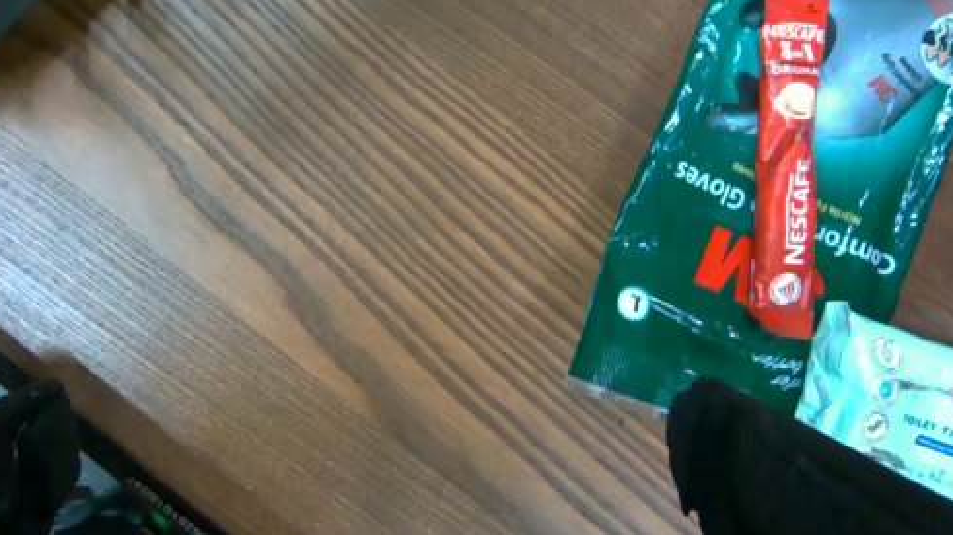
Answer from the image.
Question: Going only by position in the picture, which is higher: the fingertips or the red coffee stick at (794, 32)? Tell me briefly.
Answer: In the picture, the red coffee stick at (794, 32) appears higher than the fingertips.

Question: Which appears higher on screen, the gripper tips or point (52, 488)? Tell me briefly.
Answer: In the image, the gripper tips appear higher than point (52, 488).

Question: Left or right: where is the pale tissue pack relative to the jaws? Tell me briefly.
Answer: Confirmed: right.

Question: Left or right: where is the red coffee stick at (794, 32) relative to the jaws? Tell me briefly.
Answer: Confirmed: right.

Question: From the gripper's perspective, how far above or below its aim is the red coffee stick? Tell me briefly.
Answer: Roughly 12 mm up.

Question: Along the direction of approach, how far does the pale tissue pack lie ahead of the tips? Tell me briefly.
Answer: Still 130 mm.

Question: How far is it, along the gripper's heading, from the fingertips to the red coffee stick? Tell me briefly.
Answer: About 214 mm along the axis.

